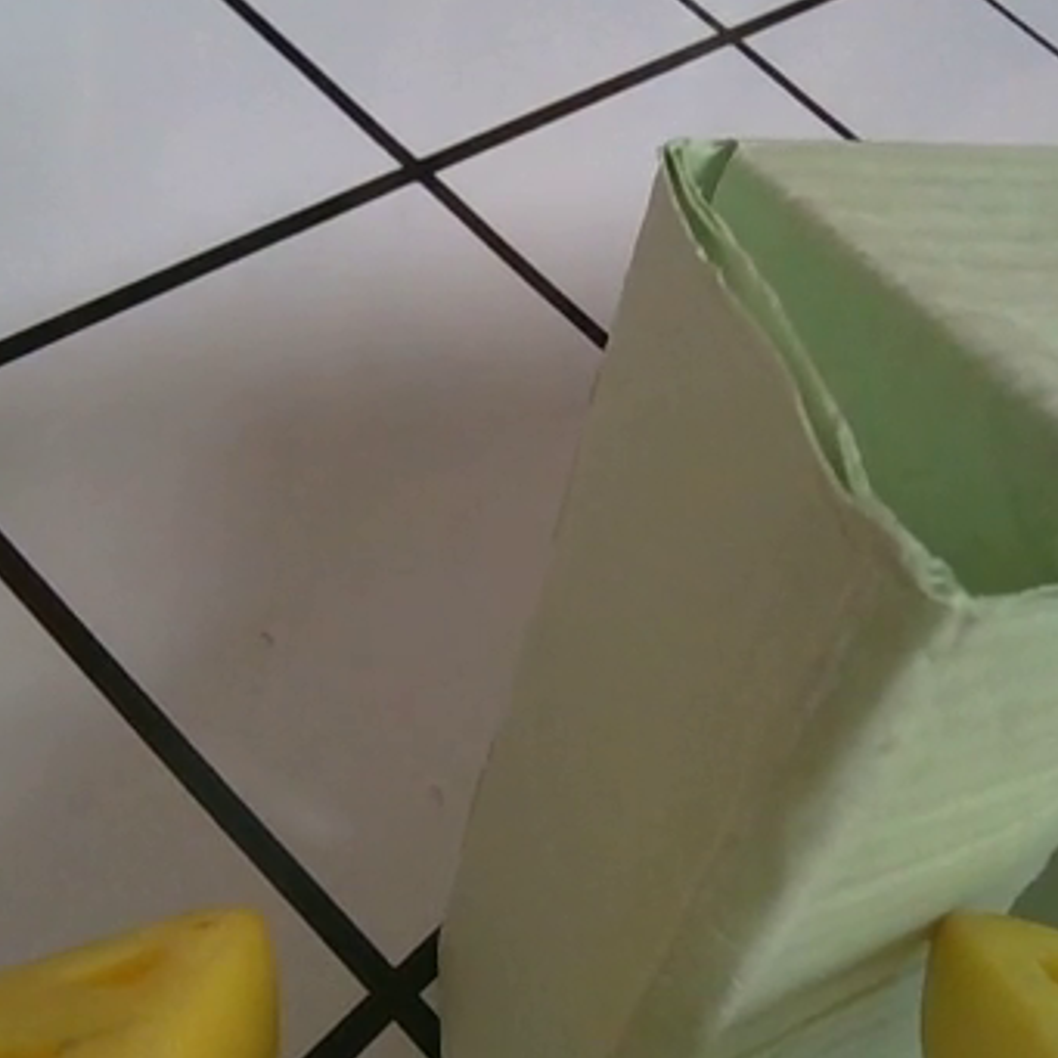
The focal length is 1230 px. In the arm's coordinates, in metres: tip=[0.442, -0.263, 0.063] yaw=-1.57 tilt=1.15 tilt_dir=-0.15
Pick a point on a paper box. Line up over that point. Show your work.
Paper box: pixel (857, 535)
Going straight down, the gripper lands at: (598, 972)
Gap right in the image ≈ -0.002 m
Gap up in the image ≈ 0.008 m
Image right, in the arm's axes = (cos(yaw), sin(yaw)) = (cos(-1.57), sin(-1.57)) = (0.001, -1.000)
Image up, in the arm's axes = (-sin(yaw), cos(yaw)) = (1.000, 0.001)
Move = gap right × image right + gap up × image up = -0.002 × (0.001, -1.000) + 0.008 × (1.000, 0.001) = (0.008, 0.002) m
Target = tip + move = (0.442, -0.263) + (0.008, 0.002) = (0.450, -0.261) m
Length of the move = √(0.008² + 0.002²) = 0.008 m
Lined up before moving (within 0.02 m)? 0.008 < 0.02, so yes
